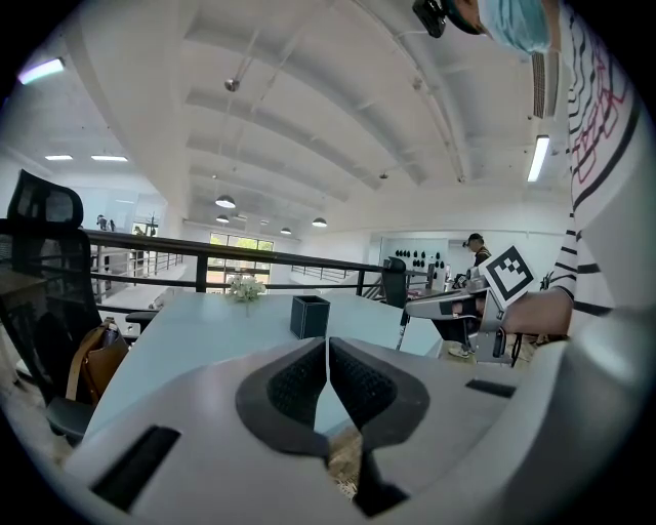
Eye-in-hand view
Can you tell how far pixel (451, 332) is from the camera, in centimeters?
roughly 20.7cm
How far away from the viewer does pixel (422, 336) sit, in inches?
roughly 20.5in
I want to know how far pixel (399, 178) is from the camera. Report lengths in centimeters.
roughly 401.1cm
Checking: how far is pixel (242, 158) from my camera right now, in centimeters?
roughly 345.9cm
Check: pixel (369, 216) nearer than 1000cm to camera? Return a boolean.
true
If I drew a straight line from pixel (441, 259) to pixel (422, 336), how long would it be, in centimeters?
roughly 564.4cm
